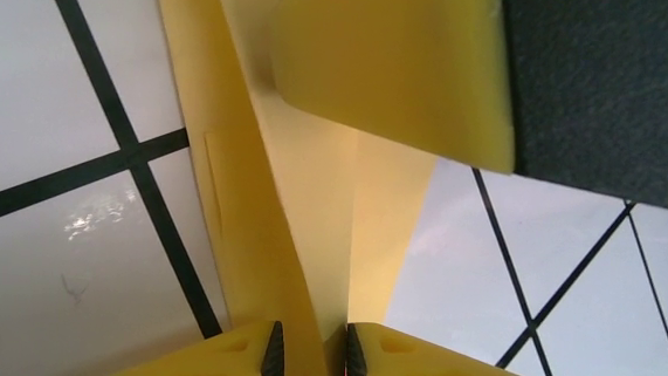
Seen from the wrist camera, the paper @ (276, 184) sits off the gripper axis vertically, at 27 mm up.
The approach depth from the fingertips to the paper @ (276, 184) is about 19 mm.
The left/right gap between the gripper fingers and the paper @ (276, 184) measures 8 mm to the left.
